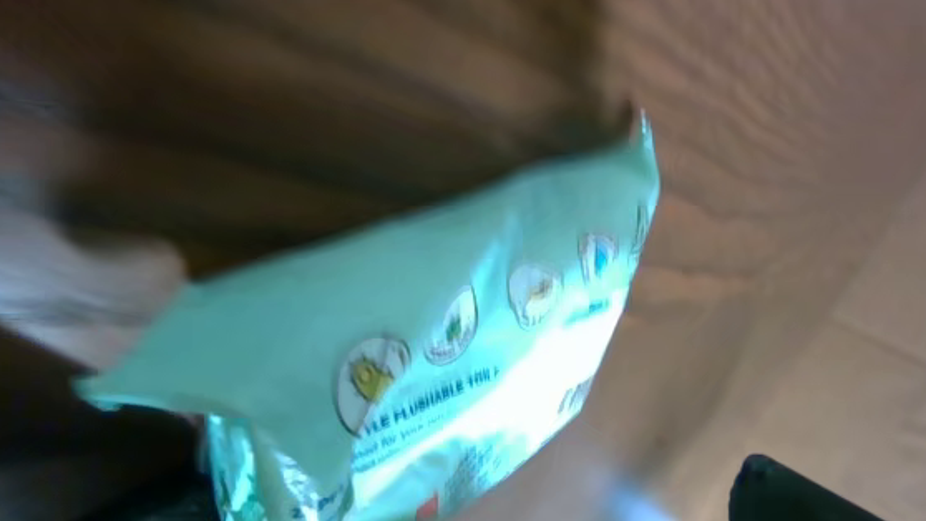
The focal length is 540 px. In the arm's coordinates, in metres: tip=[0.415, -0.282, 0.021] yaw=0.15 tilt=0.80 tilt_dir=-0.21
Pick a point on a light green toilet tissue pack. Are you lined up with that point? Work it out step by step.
Light green toilet tissue pack: pixel (387, 357)
Going straight down, the gripper lands at: (434, 450)
Gap right in the image ~ -0.005 m
Gap up in the image ~ 0.027 m
Image right, in the arm's axes = (cos(yaw), sin(yaw)) = (cos(0.15), sin(0.15)) = (0.989, 0.149)
Image up, in the arm's axes = (-sin(yaw), cos(yaw)) = (-0.149, 0.989)
Move = gap right * image right + gap up * image up = -0.005 * (0.989, 0.149) + 0.027 * (-0.149, 0.989) = (-0.009, 0.026) m
New position = tip + move = (0.415, -0.282) + (-0.009, 0.026) = (0.406, -0.256) m
Length of the move = sqrt((-0.009)**2 + 0.026**2) = 0.028 m
Lined up (within 0.02 m)? 0.028 >= 0.02, so no
